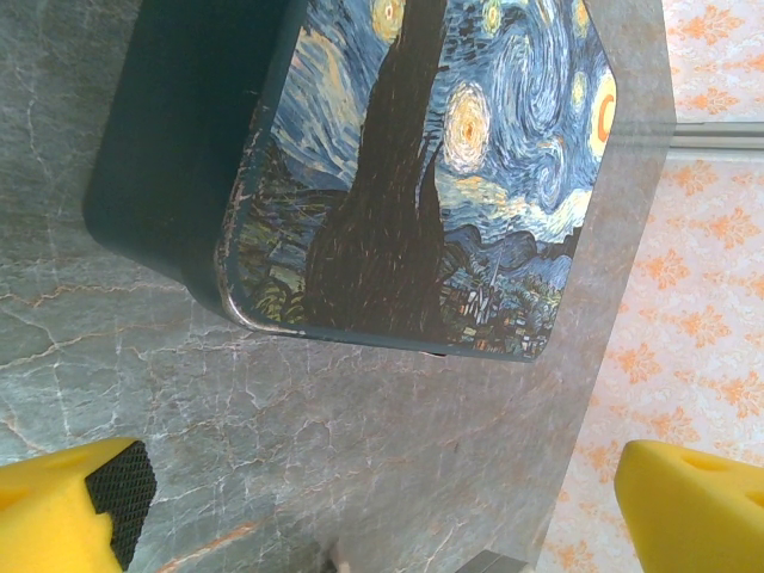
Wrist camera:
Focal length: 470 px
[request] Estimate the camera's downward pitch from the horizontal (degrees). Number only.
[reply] 38
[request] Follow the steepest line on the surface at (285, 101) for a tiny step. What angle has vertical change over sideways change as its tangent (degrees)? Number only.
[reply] 1
